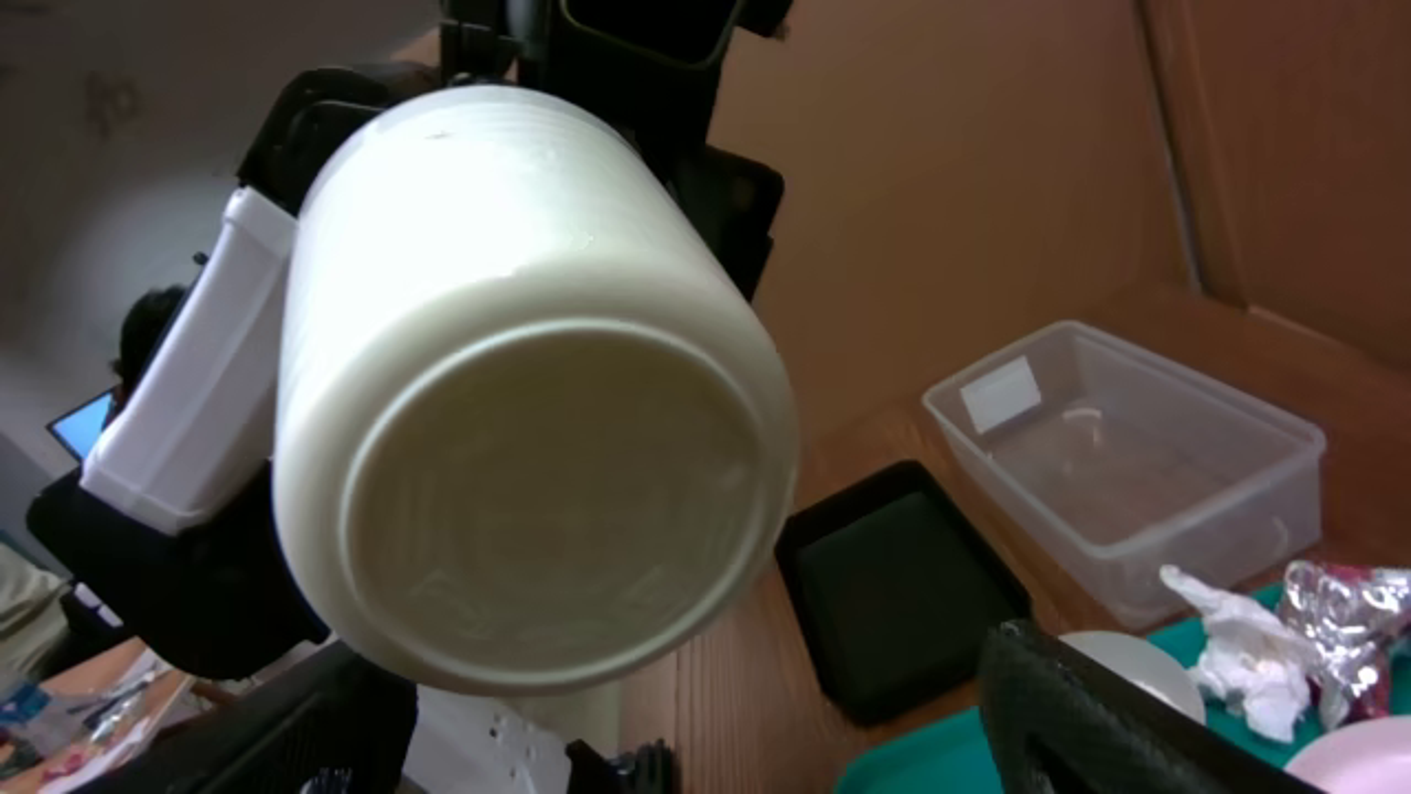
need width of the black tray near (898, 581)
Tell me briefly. The estimated width of the black tray near (898, 581) is 19.4 centimeters.
